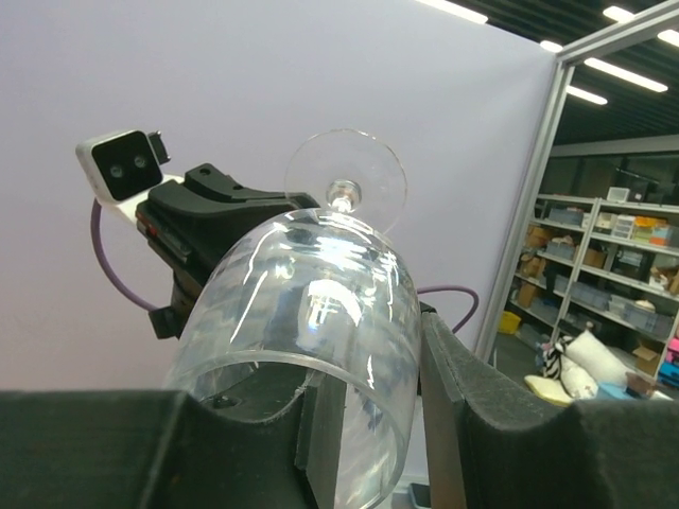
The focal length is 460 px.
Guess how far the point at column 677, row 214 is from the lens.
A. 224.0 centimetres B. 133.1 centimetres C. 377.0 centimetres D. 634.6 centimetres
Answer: C
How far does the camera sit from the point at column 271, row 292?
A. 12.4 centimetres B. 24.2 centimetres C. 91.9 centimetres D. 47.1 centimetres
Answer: A
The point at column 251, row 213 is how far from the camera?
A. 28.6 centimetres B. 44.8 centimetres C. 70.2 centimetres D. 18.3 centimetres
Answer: A
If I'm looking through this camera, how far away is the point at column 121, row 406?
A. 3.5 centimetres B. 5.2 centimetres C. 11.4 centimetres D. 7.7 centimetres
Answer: A
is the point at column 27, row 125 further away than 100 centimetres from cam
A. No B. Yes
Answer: A
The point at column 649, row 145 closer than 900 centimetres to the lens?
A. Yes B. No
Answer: A
